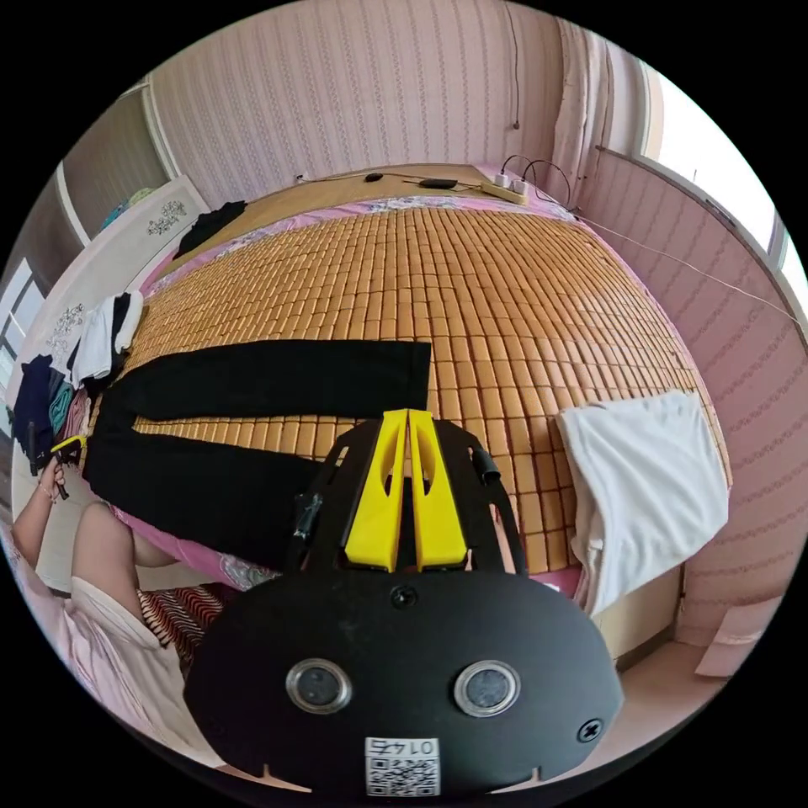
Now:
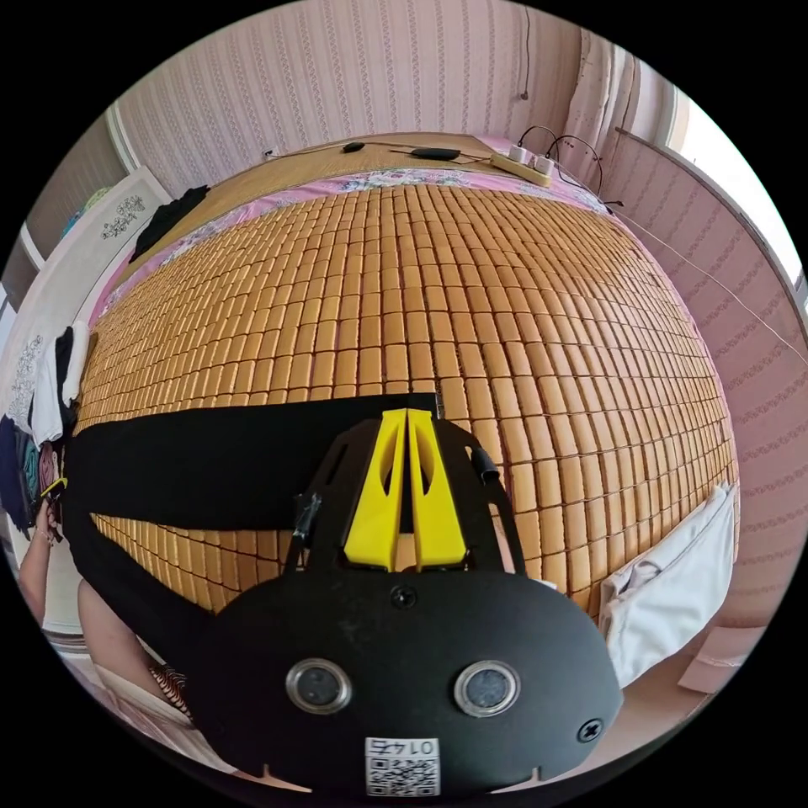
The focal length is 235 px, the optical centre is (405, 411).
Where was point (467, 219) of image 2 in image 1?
[456, 229]
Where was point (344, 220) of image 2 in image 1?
[373, 230]
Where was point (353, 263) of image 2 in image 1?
[381, 254]
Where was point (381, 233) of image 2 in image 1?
[398, 238]
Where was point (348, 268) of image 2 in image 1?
[377, 256]
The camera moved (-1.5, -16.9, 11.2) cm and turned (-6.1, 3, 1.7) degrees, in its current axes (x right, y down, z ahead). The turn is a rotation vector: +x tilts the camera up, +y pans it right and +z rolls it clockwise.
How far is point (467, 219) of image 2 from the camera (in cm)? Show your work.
Match in image 1: (456, 229)
Lens distortion: too large to triangulate
Estimated depth ≈ 28.9 cm
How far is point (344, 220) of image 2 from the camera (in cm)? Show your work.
Match in image 1: (373, 230)
Lens distortion: too large to triangulate
Estimated depth ≈ 30.6 cm
